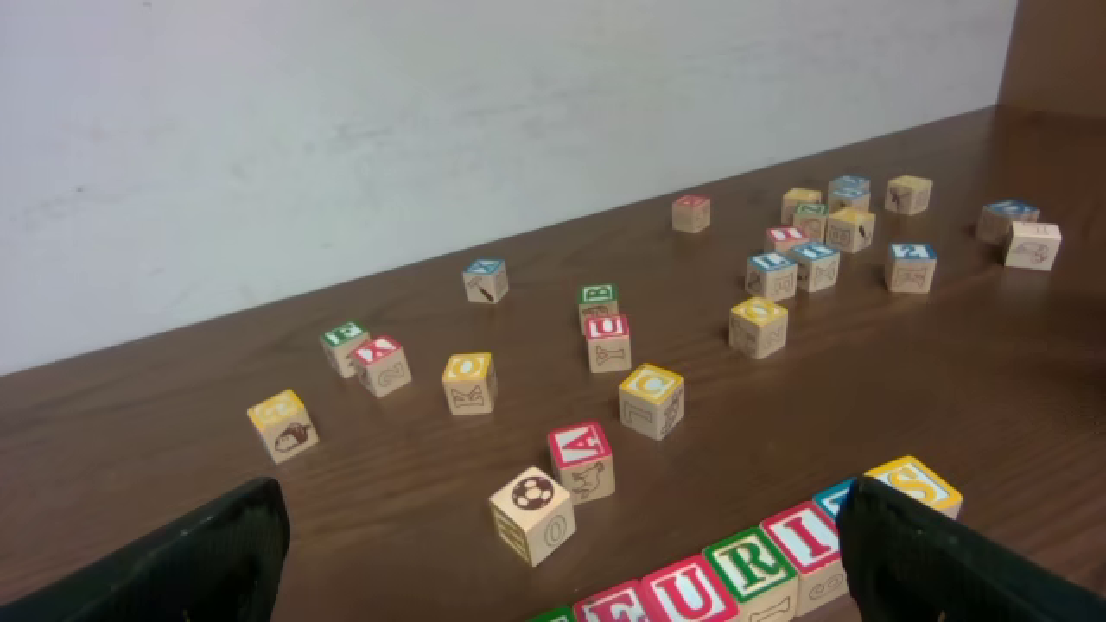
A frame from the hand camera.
| the red-faced cube at column 377, row 356 grasp width | 36 millimeters. |
| 3D dist the red-faced cube at column 377, row 356 to the yellow-faced cube at column 279, row 415 | 76 millimeters. |
| viewer distance to the red-faced cube at column 377, row 356 | 406 millimeters. |
